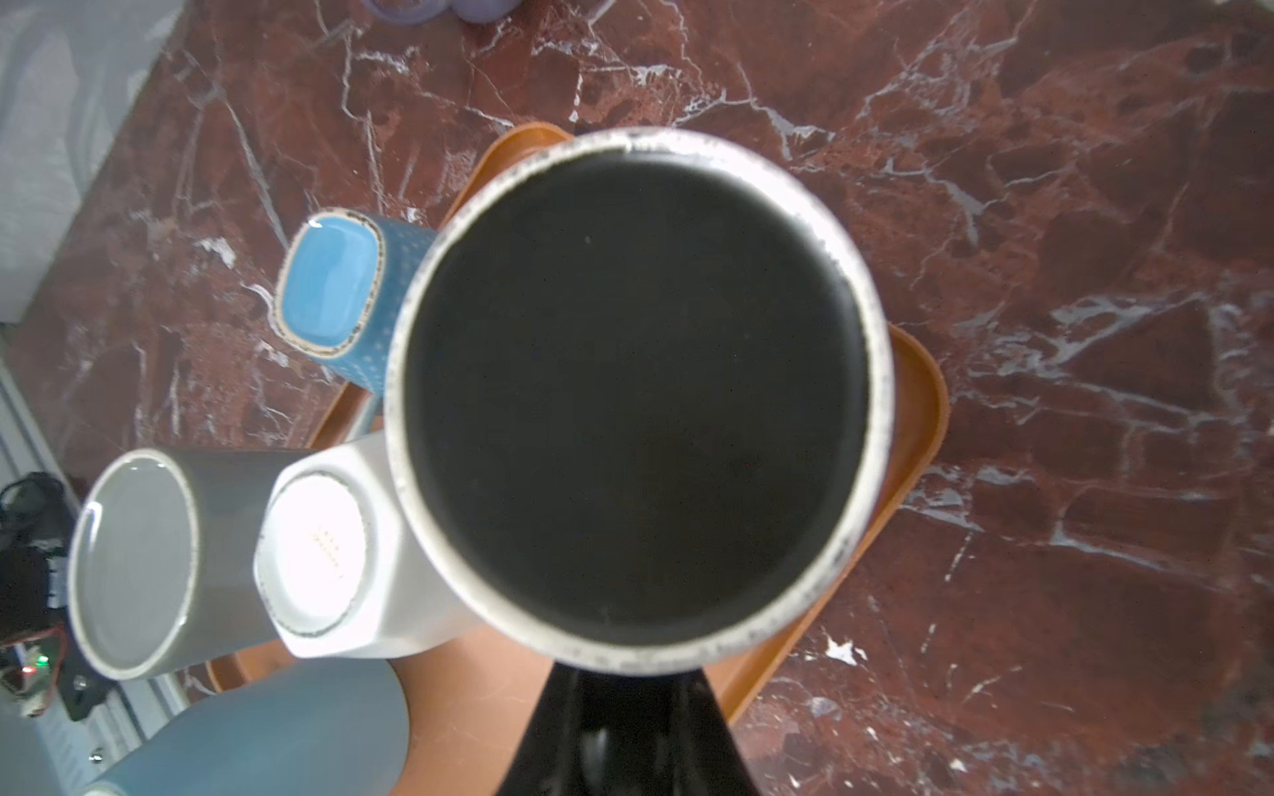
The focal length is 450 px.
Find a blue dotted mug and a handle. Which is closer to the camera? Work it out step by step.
Blue dotted mug: pixel (355, 255), depth ≈ 15.7 cm
Handle: pixel (634, 736), depth ≈ 6.6 cm
Depths: 6.6 < 15.7
Answer: handle
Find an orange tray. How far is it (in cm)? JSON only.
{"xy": [471, 684], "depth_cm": 23.7}
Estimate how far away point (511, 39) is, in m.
0.284
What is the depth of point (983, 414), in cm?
18.3
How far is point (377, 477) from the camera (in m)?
0.136
